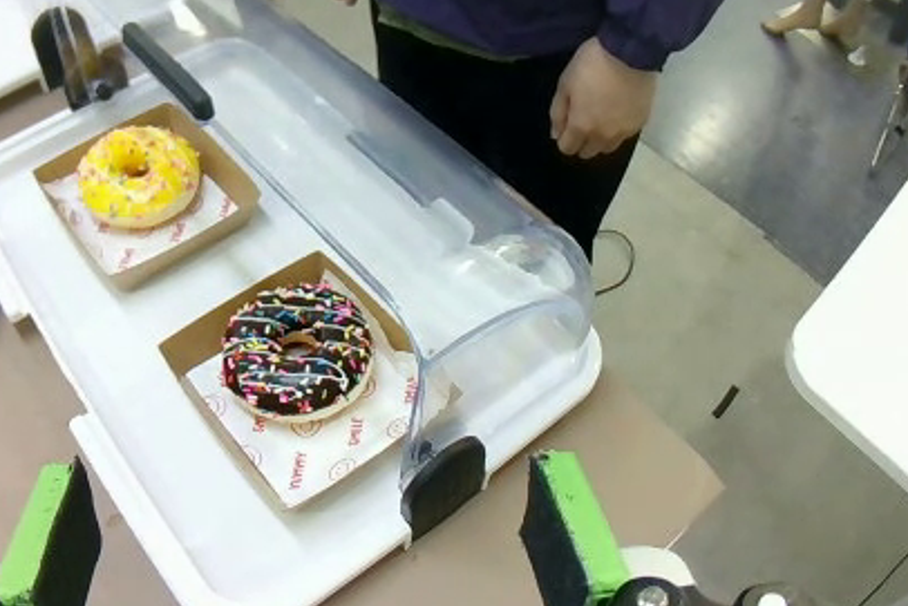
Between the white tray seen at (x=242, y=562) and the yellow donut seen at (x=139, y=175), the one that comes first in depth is the white tray.
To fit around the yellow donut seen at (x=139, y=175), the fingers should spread 9.3 cm.
